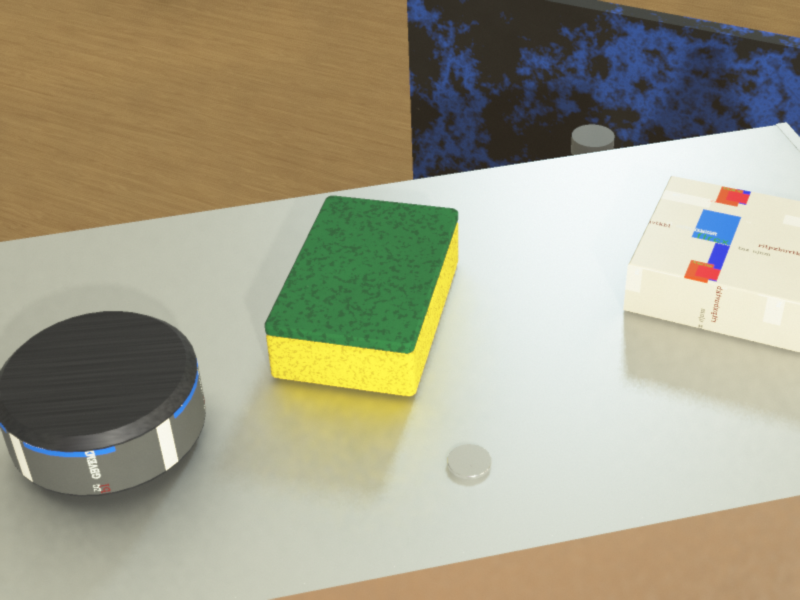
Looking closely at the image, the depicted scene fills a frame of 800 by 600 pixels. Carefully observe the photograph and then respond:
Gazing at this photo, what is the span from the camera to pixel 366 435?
1.725ft

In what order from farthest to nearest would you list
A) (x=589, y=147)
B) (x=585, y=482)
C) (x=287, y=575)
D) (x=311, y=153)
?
1. (x=311, y=153)
2. (x=589, y=147)
3. (x=585, y=482)
4. (x=287, y=575)

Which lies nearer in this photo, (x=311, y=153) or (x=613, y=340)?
(x=613, y=340)

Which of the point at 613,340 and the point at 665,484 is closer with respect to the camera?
the point at 665,484

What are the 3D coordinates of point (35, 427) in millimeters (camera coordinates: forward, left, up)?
(487, 145, -51)

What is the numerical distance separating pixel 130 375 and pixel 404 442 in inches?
4.66

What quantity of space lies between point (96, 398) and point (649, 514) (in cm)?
22.8

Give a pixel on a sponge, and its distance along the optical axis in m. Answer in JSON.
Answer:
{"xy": [364, 295], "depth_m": 0.549}

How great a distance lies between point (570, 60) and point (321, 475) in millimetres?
804

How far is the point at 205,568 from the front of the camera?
1.554ft

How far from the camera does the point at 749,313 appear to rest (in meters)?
0.55

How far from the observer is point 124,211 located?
2565mm

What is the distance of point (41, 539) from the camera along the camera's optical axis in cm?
48.8

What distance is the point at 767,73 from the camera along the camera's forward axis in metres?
1.13

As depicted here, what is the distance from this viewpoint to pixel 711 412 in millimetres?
529

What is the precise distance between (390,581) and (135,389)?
131 millimetres

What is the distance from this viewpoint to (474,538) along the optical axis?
48.0cm

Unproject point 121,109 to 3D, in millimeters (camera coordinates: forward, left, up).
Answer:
(2891, 658, 450)
